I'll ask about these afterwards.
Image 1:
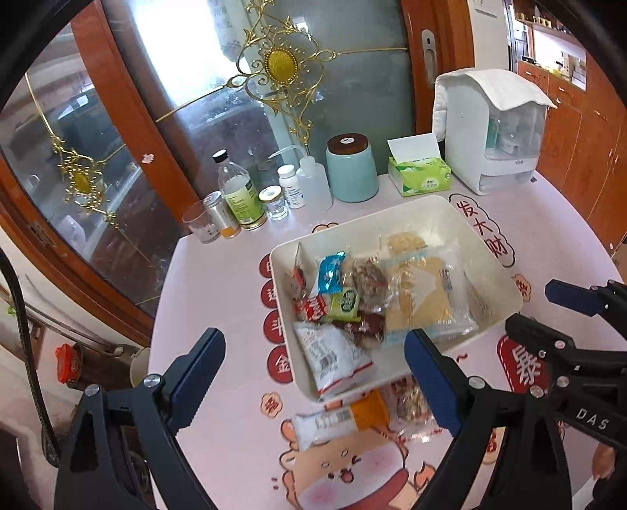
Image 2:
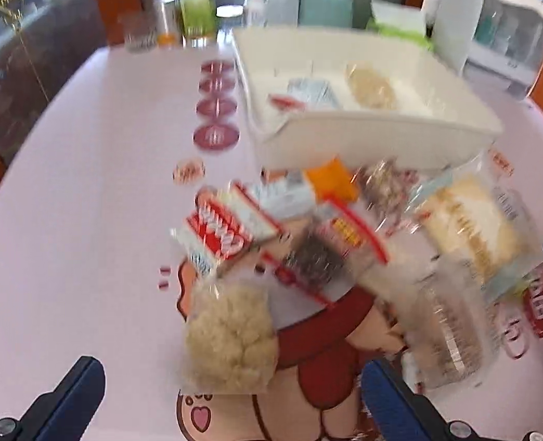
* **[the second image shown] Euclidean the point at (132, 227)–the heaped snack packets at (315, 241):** 17.4 centimetres
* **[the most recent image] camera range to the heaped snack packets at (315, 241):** 26.1 centimetres
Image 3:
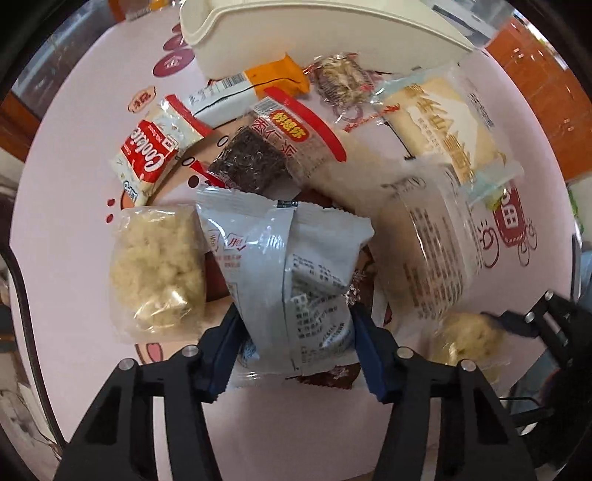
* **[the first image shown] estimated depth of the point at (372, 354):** 32.6 centimetres
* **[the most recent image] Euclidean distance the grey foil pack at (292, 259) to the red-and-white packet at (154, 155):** 12.8 centimetres
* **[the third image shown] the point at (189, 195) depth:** 15.2 centimetres
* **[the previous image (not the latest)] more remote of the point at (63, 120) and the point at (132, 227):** the point at (63, 120)
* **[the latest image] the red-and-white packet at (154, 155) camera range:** 12.9 centimetres
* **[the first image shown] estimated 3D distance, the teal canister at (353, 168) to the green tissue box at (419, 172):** 15.1 centimetres
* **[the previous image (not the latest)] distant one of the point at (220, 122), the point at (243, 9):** the point at (243, 9)
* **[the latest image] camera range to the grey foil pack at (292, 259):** 8.7 centimetres
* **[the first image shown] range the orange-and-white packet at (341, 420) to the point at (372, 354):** 10.6 centimetres
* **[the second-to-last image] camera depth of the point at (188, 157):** 35.3 centimetres
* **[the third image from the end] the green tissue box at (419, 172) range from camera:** 46.2 centimetres
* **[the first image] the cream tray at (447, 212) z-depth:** 36.3 centimetres
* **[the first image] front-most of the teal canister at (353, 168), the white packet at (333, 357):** the white packet
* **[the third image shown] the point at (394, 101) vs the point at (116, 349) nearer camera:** the point at (116, 349)
